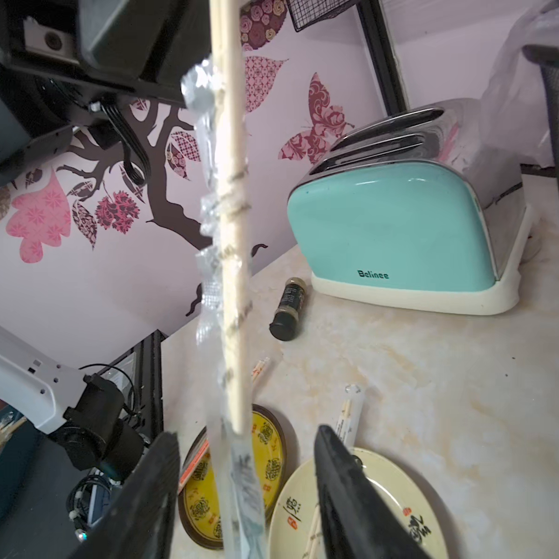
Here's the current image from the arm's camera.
Is the small dark bottle left or right of the gripper, and by how much? -> right by 0.066 m
In the direction the gripper is pointing, how far off is the mint toaster? -> ~0.289 m
Along the direction of approach, how far does the small dark bottle lie ahead of the tips? -> ~0.368 m
